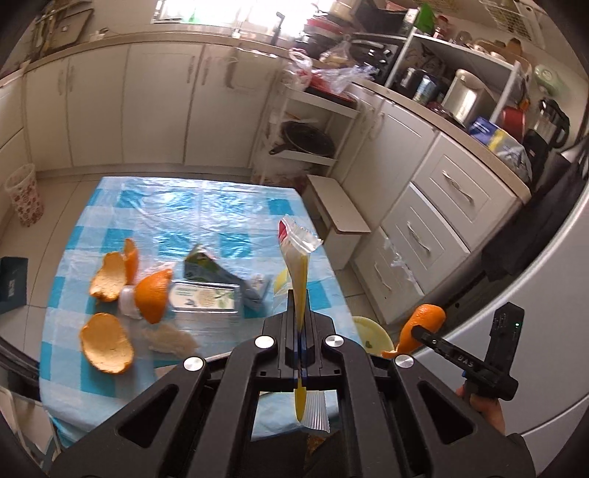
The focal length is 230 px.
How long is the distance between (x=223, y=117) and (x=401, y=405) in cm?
119.0

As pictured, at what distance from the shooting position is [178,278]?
0.311 metres

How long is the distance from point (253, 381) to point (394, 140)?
3.033ft

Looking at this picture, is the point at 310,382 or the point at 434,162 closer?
the point at 310,382

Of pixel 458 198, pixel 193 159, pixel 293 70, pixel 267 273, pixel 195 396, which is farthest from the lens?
pixel 193 159

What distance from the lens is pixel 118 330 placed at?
0.203 meters

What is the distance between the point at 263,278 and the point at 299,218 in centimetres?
23.5

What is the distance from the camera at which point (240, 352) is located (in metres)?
0.071

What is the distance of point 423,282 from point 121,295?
2.619ft

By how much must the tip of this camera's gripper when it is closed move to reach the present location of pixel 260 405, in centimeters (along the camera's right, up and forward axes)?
(-3.9, -16.9, 9.1)

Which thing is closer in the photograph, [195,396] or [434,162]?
[195,396]

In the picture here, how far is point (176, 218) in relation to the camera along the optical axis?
389 millimetres

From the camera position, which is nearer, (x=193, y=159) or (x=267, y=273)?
(x=267, y=273)

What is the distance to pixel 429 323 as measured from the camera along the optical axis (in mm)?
251

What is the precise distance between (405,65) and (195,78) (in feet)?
3.508

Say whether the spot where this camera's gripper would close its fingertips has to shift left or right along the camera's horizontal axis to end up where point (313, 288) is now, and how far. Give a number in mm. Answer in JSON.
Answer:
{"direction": "right", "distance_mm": 36}

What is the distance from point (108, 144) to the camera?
0.824 m

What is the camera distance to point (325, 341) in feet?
0.257

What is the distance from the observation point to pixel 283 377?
0.065 m

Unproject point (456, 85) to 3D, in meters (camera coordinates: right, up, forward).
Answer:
(0.712, 0.668, 0.614)

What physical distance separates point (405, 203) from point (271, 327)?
0.792 metres

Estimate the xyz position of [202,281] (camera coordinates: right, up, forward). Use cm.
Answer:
(-12.4, -5.8, 29.0)

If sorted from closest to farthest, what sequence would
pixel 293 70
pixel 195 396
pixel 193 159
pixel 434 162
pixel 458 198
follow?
pixel 195 396 → pixel 458 198 → pixel 434 162 → pixel 293 70 → pixel 193 159

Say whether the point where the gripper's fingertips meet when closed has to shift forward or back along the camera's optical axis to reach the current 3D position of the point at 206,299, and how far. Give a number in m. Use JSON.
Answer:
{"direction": "forward", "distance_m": 0.118}

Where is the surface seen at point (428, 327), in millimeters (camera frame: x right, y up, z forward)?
(184, -120, 251)

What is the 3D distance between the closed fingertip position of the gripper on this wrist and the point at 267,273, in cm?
25.1

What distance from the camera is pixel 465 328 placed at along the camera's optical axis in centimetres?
39.9
